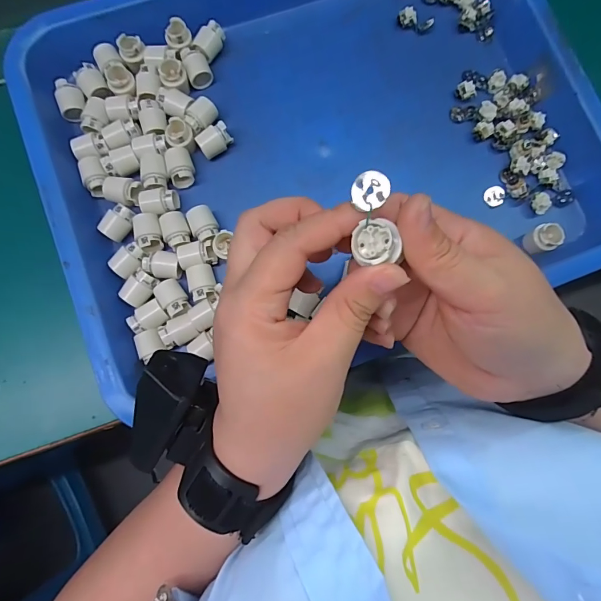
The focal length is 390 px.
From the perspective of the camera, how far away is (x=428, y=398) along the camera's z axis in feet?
0.88

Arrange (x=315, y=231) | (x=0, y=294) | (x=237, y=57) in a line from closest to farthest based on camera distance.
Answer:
(x=315, y=231), (x=237, y=57), (x=0, y=294)

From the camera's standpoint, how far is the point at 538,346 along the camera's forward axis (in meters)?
0.17

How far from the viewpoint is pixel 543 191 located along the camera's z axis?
1.109 feet

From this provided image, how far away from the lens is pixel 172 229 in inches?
12.01

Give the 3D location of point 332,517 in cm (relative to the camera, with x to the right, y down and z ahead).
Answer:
(1.4, 9.5, 17.1)

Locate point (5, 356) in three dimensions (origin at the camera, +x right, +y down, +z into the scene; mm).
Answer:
(-523, 99, 695)

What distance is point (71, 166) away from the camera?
1.017 ft

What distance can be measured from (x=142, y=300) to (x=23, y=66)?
20.3cm

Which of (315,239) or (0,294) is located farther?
(0,294)

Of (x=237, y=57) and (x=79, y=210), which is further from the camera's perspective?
(x=237, y=57)

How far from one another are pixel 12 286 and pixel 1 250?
0.07 meters

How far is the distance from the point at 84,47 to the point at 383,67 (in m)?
0.26

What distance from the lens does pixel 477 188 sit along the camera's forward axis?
1.106 feet

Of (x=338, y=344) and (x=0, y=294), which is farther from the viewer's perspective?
(x=0, y=294)

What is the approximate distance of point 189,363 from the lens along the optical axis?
0.657 feet

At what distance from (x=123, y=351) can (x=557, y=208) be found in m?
0.37

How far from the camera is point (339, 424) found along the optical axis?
269mm

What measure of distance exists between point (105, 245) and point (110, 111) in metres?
0.11

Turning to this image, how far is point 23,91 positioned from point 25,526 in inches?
38.40

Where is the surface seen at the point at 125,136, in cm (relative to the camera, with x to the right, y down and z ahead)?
(-14.1, -13.2, 31.6)

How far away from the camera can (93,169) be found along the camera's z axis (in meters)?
0.31

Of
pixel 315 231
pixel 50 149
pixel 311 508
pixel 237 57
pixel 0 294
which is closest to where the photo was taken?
pixel 315 231
